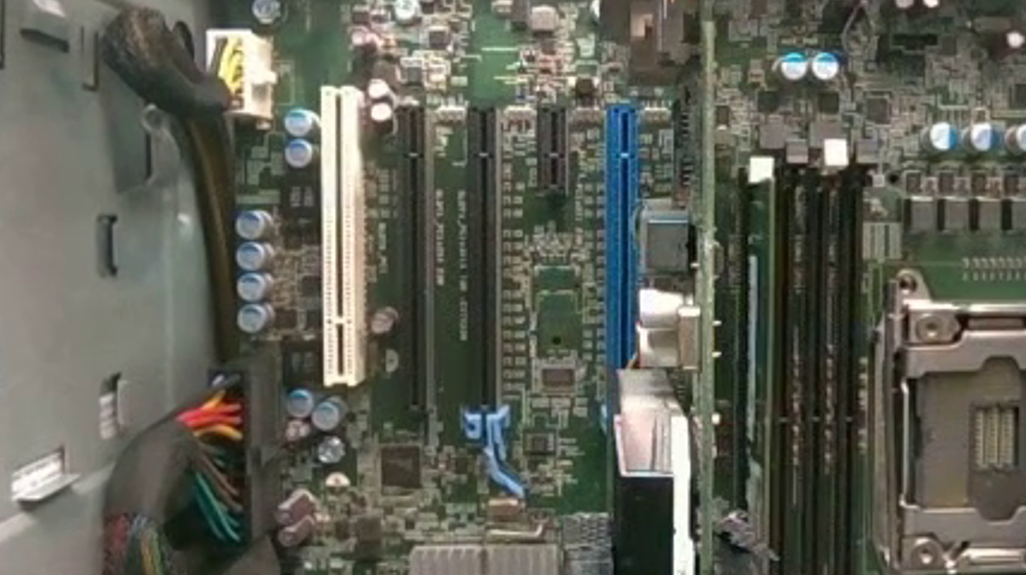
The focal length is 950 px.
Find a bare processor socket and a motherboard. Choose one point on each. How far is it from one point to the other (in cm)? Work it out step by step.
Bare processor socket: pixel (988, 437), depth ≈ 29.0 cm
Motherboard: pixel (545, 341), depth ≈ 28.6 cm
Offset in the image plane ≈ 14.0 cm
Depth offset = 29.0 - 28.6 = 0.4 cm
Straight-line distance = sqrt(offset in the image plane^2 + depth offset^2) = sqrt(14.0^2 + 0.4^2) = 14.0 cm
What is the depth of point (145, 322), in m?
0.241
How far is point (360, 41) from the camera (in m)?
0.279
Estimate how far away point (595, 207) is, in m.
0.285
